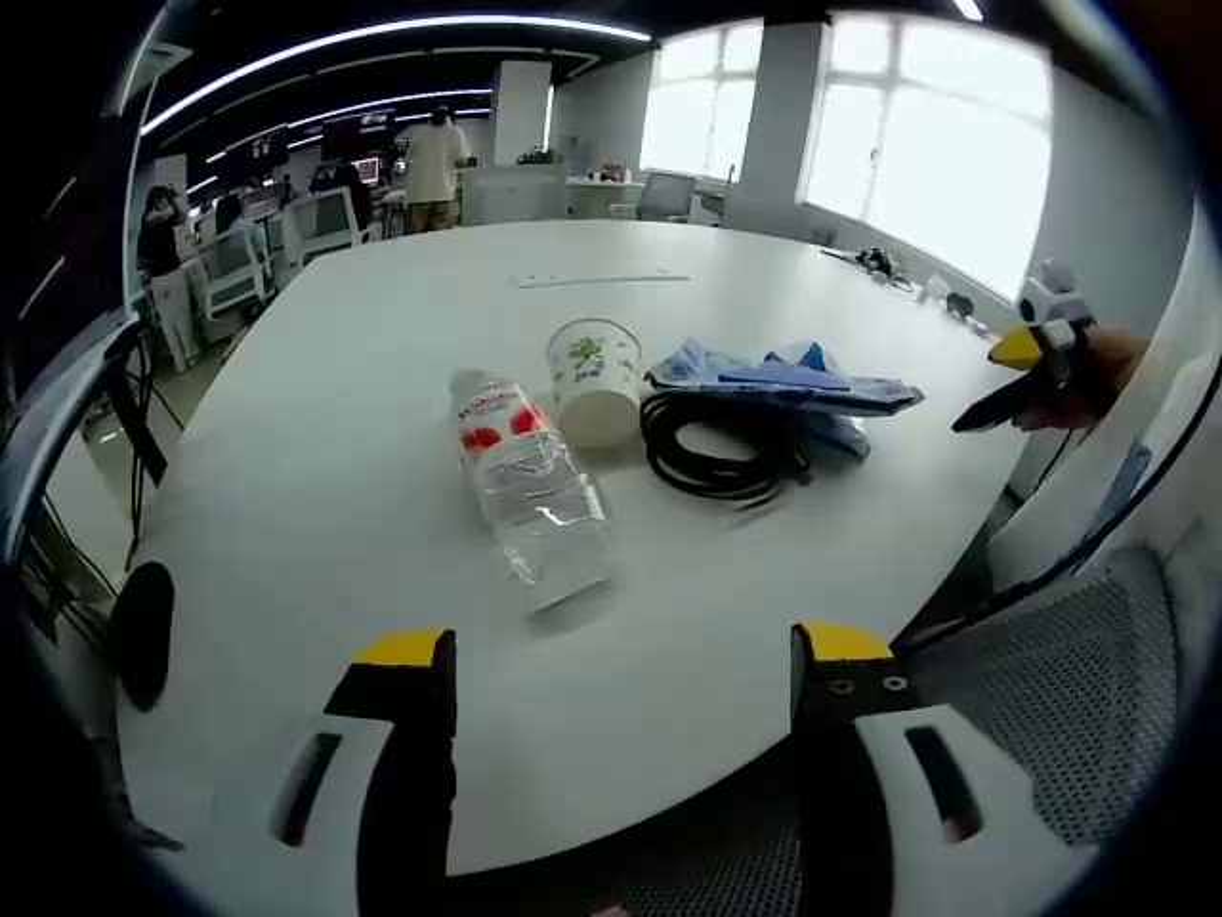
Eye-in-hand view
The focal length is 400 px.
The white paper cup @ (x=592, y=352): how wide? Answer in cm.
6 cm
How far apart are the white paper cup @ (x=592, y=352) and the red-and-white label @ (x=499, y=415) in real space, point to point? Answer in cm.
9 cm
Estimate the distance from the camera to the white paper cup @ (x=592, y=352). Answer in cm.
26 cm
